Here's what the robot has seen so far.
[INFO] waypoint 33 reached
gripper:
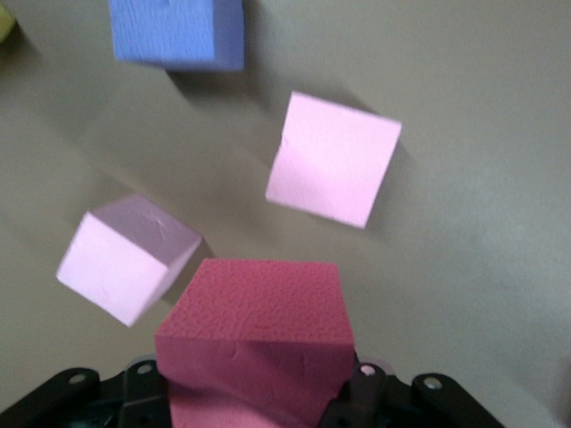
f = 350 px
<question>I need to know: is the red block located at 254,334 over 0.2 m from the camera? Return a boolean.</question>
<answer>False</answer>
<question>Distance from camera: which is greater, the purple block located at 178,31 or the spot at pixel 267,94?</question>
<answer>The spot at pixel 267,94.</answer>
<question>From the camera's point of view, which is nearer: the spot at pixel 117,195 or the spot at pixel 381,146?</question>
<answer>The spot at pixel 381,146.</answer>
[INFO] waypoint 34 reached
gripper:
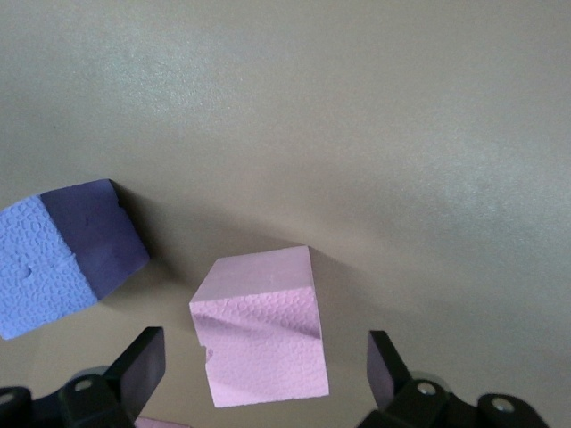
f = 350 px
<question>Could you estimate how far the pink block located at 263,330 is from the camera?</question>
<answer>~0.165 m.</answer>
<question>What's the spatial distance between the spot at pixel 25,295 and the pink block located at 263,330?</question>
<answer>~0.119 m.</answer>
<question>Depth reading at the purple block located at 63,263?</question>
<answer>~0.164 m.</answer>
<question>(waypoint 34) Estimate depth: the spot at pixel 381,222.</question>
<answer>~0.214 m.</answer>
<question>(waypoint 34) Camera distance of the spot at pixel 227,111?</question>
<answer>~0.204 m.</answer>
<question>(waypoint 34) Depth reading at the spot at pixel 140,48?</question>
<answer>~0.198 m.</answer>
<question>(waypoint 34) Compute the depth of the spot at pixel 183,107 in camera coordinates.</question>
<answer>~0.205 m.</answer>
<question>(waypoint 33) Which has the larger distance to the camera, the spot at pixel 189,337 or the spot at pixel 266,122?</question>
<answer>The spot at pixel 266,122.</answer>
